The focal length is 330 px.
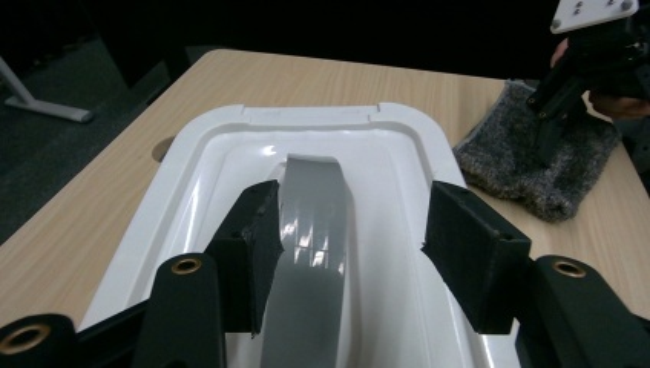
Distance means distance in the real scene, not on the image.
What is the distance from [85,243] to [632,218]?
523 mm

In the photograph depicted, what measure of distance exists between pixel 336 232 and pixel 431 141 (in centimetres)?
10.2

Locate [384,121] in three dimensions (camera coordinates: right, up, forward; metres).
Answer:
(0.038, 0.040, 0.213)

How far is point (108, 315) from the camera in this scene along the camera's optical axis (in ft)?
0.407

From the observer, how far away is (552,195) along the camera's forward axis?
1.007ft

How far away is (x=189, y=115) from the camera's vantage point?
446 millimetres

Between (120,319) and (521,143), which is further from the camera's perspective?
(521,143)

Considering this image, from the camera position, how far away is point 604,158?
336 mm

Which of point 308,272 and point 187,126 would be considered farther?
point 187,126

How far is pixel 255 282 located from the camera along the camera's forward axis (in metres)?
0.073

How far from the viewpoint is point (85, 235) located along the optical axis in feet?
1.052

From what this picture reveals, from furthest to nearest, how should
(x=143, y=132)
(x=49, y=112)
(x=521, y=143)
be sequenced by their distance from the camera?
(x=49, y=112) > (x=143, y=132) > (x=521, y=143)

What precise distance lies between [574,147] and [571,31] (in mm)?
108

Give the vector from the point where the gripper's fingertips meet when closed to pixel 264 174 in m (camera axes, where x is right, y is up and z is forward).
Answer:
(-0.046, 0.014, 0.086)

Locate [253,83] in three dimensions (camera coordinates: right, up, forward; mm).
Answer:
(-106, 150, 495)

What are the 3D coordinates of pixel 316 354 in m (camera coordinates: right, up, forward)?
(-0.003, -0.055, 0.108)

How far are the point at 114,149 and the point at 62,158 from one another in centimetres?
130.8

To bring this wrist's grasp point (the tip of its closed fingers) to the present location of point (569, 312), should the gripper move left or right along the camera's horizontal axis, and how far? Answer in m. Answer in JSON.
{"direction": "right", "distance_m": 0.030}

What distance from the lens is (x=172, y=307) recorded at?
5.5 cm

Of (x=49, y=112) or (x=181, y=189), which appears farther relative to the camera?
(x=49, y=112)

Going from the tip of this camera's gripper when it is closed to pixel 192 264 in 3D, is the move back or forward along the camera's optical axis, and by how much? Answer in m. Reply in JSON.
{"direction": "back", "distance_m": 0.046}

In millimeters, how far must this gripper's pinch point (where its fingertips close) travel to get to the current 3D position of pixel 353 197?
66

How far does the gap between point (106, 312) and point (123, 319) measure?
0.085 m

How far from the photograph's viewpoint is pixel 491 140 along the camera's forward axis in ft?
1.192

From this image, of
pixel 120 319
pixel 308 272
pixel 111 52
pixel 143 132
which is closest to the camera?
pixel 120 319

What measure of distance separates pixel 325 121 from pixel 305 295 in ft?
0.449

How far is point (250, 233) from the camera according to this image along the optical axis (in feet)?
0.236
